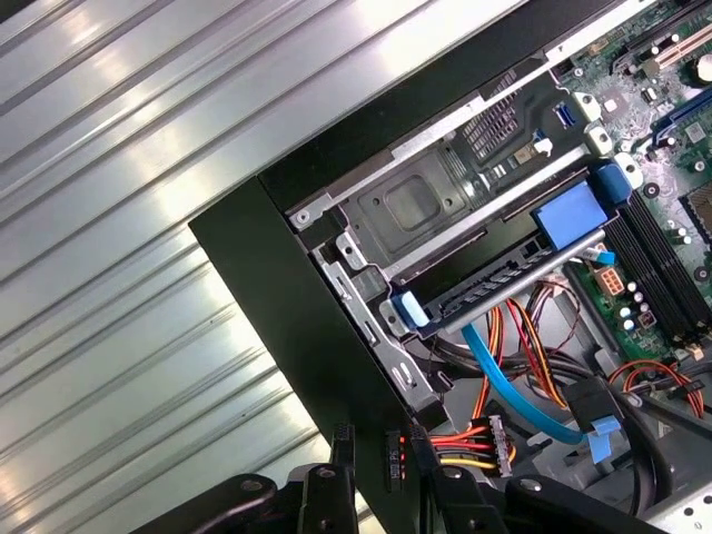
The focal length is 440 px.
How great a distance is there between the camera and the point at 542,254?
0.205 m

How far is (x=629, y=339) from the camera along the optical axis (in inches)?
13.37

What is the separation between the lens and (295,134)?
36.0cm

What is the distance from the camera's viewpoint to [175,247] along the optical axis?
36.4 cm

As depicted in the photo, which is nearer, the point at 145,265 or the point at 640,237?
the point at 640,237

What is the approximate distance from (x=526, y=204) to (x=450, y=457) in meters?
0.116

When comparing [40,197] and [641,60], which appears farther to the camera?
[40,197]

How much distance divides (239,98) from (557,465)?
36.6 cm

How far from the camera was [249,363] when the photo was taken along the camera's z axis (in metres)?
0.365

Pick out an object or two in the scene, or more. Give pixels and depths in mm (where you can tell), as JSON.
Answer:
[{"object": "drive cage", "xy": [412, 206], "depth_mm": 353}, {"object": "blue data cable", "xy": [506, 378]}]

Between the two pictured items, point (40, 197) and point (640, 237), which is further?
point (40, 197)

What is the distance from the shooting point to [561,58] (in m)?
0.186

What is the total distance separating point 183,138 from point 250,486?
1.078 feet

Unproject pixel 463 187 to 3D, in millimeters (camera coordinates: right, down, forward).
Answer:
(85, -68, 351)

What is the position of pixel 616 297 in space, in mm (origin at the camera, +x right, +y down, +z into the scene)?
(202, 19, 338)

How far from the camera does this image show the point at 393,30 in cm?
35.6

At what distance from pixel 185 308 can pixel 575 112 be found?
12.25 inches

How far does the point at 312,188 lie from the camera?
18.2cm
